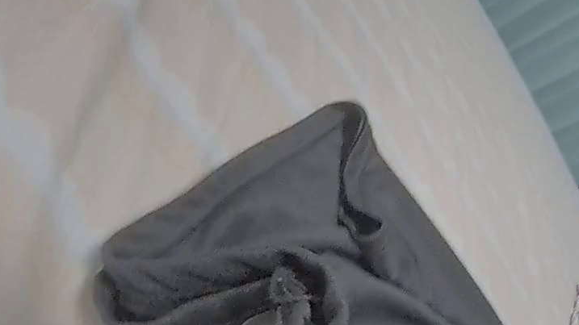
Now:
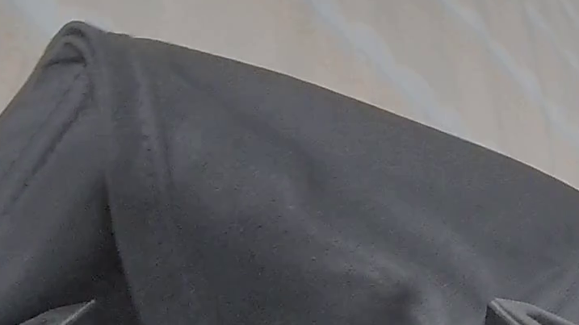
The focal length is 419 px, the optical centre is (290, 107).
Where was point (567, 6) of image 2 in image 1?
[489, 187]
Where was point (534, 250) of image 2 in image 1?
out of view
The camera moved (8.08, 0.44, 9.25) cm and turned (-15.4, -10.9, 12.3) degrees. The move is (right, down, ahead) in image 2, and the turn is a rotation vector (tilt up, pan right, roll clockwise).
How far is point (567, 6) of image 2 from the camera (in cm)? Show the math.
In image 1: (489, 187)
Lens distortion: too large to triangulate
Depth ≈ 33.5 cm
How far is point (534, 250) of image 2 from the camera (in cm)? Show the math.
In image 1: out of view, so can't triangulate
Depth ≈ 17.3 cm
